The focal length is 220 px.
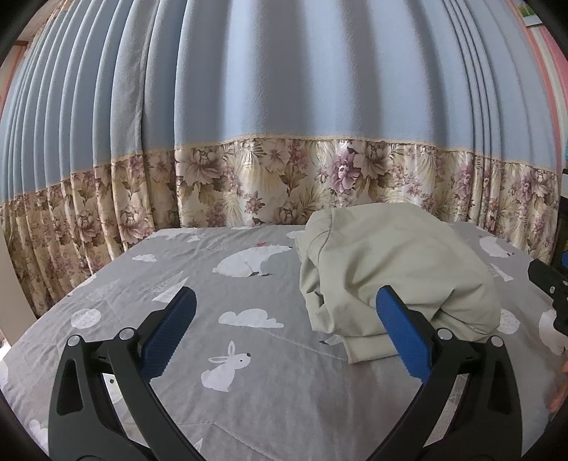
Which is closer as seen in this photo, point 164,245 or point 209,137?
point 164,245

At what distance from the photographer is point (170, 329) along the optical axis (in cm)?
7.6

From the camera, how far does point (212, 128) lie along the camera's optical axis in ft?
1.961

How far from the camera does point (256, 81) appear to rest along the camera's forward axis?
493 millimetres

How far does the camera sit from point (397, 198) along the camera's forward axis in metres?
0.638

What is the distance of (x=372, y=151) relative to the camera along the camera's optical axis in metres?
0.605

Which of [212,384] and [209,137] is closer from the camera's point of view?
[212,384]

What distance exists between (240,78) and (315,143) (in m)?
0.297

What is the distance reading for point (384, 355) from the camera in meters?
0.172

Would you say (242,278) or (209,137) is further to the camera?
(209,137)

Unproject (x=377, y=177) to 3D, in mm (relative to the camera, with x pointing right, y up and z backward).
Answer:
(304, 159, -652)

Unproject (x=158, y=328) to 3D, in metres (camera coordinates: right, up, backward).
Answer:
(-0.048, -0.039, -0.068)

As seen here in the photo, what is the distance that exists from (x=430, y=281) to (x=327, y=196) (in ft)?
1.712

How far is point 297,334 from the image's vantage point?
0.221 meters

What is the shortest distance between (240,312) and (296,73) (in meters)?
0.629

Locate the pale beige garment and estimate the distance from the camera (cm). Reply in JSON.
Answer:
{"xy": [391, 273], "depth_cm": 19.7}

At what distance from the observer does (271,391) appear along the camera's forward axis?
0.493ft

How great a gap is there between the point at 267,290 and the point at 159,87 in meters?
0.672

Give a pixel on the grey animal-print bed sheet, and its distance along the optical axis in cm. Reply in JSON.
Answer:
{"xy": [248, 400], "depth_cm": 14.1}
